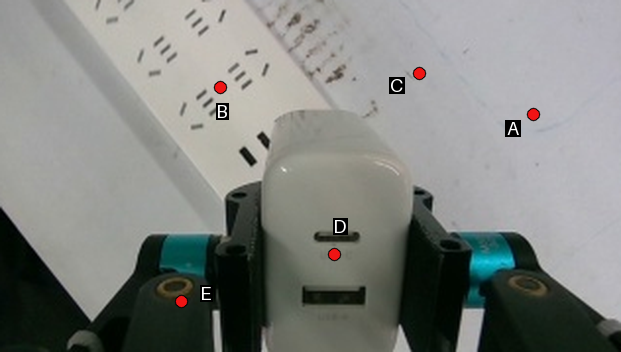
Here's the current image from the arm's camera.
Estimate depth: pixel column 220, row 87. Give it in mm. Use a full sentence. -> Pixel column 220, row 87 sits 257 mm from the camera.
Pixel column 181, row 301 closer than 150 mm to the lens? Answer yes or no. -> yes
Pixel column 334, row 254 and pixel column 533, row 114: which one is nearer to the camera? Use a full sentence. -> Out of pixel column 334, row 254 and pixel column 533, row 114, closest to the camera is pixel column 334, row 254.
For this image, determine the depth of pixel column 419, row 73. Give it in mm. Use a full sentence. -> From the lens, pixel column 419, row 73 is about 287 mm away.
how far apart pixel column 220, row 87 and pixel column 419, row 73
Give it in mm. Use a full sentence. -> The distance of pixel column 220, row 87 from pixel column 419, row 73 is about 129 mm.
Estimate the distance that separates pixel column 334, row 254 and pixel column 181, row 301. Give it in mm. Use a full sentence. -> Pixel column 181, row 301 lies at a distance from pixel column 334, row 254 of about 35 mm.
